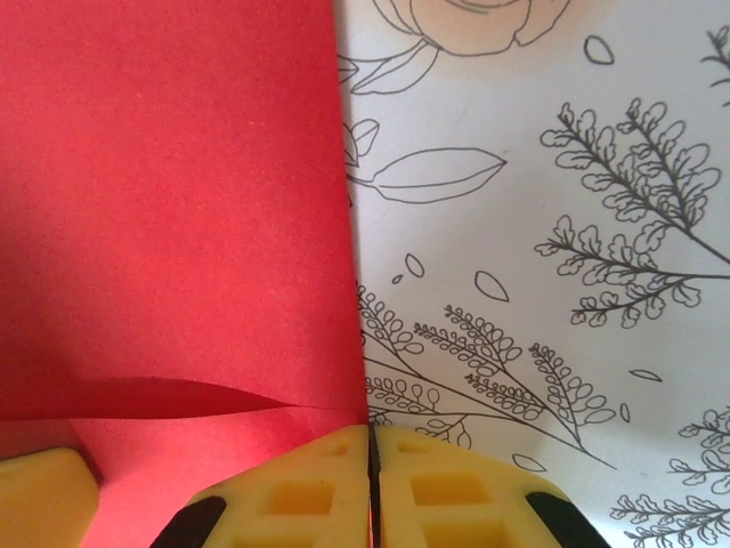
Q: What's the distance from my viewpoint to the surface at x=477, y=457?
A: 7.3 centimeters
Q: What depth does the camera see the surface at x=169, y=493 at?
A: 10.5 centimeters
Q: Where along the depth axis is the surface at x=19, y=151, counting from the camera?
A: 8.4 centimeters
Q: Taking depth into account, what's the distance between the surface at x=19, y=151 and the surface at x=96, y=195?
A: 1.7 centimeters
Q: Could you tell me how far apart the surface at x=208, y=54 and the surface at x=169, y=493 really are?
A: 9.7 centimeters
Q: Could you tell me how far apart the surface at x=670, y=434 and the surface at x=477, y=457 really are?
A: 3.4 centimeters
